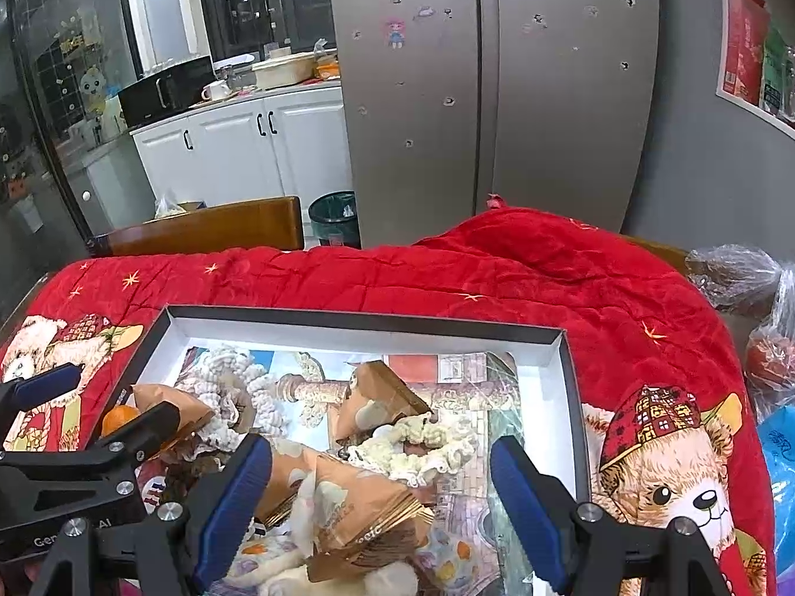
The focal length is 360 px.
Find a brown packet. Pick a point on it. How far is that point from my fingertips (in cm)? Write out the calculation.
Where the fingertips would meet: pixel (382, 439), depth ≈ 12.9 cm
Brown packet: pixel (378, 396), depth ≈ 18.9 cm
Ahead = object depth - fingertip depth = 18.9 - 12.9 = 6.0 cm
Right of the fingertips ≈ -0.2 cm
Down from the fingertips ≈ -0.6 cm
Distance = sqrt(ahead^2 + right^2 + down^2) = sqrt(6.0^2 + (-0.2)^2 + (-0.6)^2) = 6.0 cm
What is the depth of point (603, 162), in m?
0.81
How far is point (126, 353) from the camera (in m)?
0.29
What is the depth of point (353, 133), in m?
0.94
